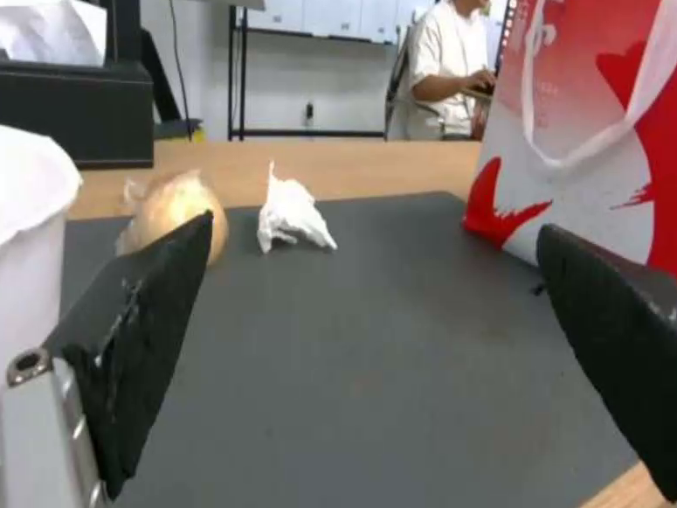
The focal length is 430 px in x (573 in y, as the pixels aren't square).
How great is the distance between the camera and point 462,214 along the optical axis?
2.006ft

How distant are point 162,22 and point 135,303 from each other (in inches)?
111.53

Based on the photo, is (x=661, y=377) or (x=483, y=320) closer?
(x=661, y=377)

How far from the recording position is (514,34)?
1.366ft

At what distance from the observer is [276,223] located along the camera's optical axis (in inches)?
16.67

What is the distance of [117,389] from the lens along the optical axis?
0.272 ft

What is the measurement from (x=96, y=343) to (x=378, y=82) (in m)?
3.481

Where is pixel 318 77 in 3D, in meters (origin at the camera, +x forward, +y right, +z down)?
(3.121, -0.151, -0.985)

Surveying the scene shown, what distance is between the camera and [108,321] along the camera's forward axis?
0.084m

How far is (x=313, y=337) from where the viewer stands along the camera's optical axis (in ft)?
1.113

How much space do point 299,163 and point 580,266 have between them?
61.0 cm

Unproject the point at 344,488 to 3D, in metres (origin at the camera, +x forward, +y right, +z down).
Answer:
(0.239, 0.003, 0.099)

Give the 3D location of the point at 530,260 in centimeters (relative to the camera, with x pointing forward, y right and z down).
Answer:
(49.6, 22.6, 0.5)

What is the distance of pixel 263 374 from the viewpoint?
30.0cm

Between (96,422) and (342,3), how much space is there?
3.075 metres

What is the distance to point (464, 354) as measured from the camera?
0.348 meters

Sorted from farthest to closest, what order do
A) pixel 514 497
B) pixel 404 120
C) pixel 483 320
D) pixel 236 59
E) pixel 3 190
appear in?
pixel 236 59 > pixel 404 120 > pixel 483 320 > pixel 3 190 > pixel 514 497

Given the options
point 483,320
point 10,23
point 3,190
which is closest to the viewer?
point 3,190

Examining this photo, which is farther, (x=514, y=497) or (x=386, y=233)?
(x=386, y=233)

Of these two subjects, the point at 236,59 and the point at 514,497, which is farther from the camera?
the point at 236,59

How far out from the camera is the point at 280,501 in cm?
22.7

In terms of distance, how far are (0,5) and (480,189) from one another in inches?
23.94

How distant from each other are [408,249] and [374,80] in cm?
305.0
